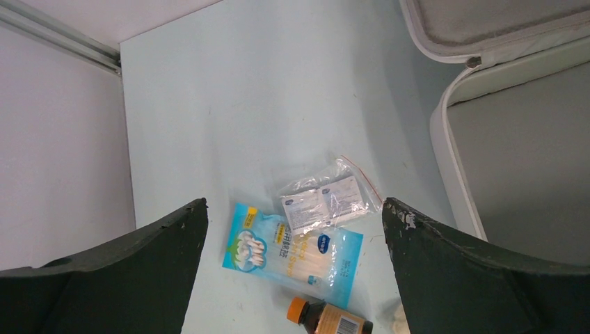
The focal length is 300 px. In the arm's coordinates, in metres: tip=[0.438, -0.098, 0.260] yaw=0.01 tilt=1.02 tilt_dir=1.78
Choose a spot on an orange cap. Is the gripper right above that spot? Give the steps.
Orange cap: at (298, 304)
Where the gripper would land: (355, 204)
Offset right in the picture ~ -0.071 m
Offset up in the picture ~ -0.120 m
Picture right, in the arm's axes = (cos(yaw), sin(yaw)) = (cos(0.01), sin(0.01)) = (1.000, 0.010)
Picture up, in the arm's axes = (-sin(yaw), cos(yaw)) = (-0.010, 1.000)
Move = offset right * picture right + offset up * picture up = -0.071 * (1.000, 0.010) + (-0.120) * (-0.010, 1.000) = (-0.070, -0.121) m
Target = tip + move = (0.438, -0.098) + (-0.070, -0.121) = (0.368, -0.219) m
Length of the move = sqrt((-0.070)**2 + (-0.121)**2) = 0.140 m
Lined up (within 0.02 m)? 0.140 >= 0.02, so no
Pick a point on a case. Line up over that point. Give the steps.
Case: at (511, 118)
Where the gripper would land: (355, 204)
Offset right in the picture ~ 0.177 m
Offset up in the picture ~ 0.095 m
Picture right, in the arm's axes = (cos(yaw), sin(yaw)) = (cos(0.01), sin(0.01)) = (1.000, 0.010)
Picture up, in the arm's axes = (-sin(yaw), cos(yaw)) = (-0.010, 1.000)
Move = offset right * picture right + offset up * picture up = 0.177 * (1.000, 0.010) + 0.095 * (-0.010, 1.000) = (0.176, 0.097) m
Target = tip + move = (0.438, -0.098) + (0.176, 0.097) = (0.614, -0.001) m
Length of the move = sqrt(0.176**2 + 0.097**2) = 0.201 m
Lined up before the move (within 0.02 m)? 0.201 >= 0.02, so no
